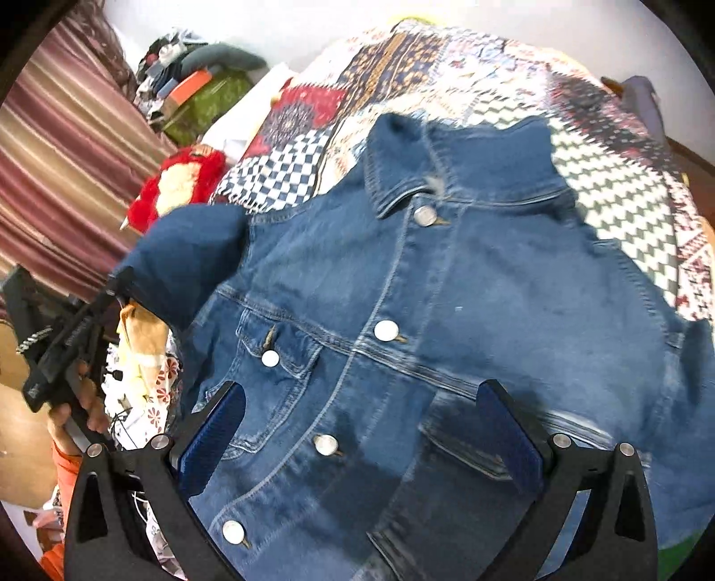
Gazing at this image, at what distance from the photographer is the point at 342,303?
0.24 meters

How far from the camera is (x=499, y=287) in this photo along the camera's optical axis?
0.19 metres

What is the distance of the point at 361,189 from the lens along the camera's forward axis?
0.852 ft

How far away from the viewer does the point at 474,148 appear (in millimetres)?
200

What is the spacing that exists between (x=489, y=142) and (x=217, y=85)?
1607 millimetres

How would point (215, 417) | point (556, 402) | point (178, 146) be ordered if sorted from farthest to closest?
point (178, 146), point (556, 402), point (215, 417)

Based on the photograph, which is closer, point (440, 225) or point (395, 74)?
point (440, 225)

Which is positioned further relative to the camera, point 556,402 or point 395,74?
point 395,74

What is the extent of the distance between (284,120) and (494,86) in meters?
0.39

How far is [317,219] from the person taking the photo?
28.6 cm

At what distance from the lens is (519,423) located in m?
0.07

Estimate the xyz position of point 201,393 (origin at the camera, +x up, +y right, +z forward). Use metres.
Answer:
(-0.118, -0.203, 0.295)

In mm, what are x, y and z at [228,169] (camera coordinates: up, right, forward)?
(321, -321, 559)

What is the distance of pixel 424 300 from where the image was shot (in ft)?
0.69

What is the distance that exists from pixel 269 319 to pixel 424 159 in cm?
21.9

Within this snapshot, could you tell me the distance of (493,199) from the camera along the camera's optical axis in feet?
0.65

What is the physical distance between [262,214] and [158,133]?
1.62 metres

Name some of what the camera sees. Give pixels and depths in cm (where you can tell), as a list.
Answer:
- patchwork bedspread [617,188]
- denim jacket [447,313]: 20.2 cm
